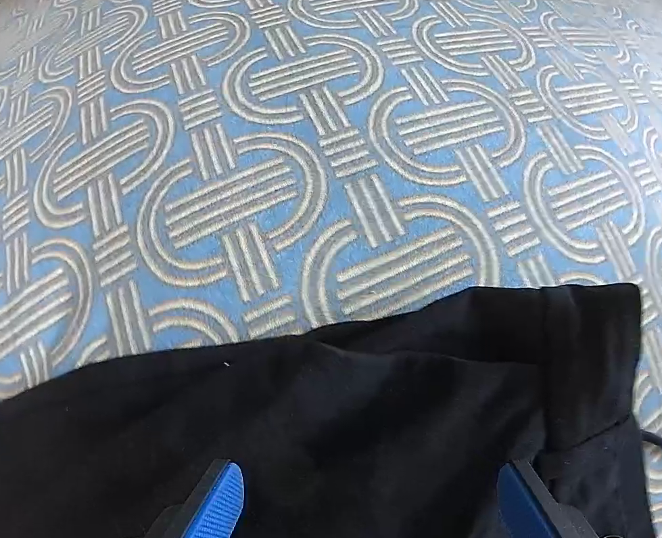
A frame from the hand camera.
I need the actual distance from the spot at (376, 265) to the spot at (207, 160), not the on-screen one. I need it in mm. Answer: 160mm
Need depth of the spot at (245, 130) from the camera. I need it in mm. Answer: 332mm
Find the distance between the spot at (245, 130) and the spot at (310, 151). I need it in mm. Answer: 60mm
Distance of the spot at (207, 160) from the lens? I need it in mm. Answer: 322mm
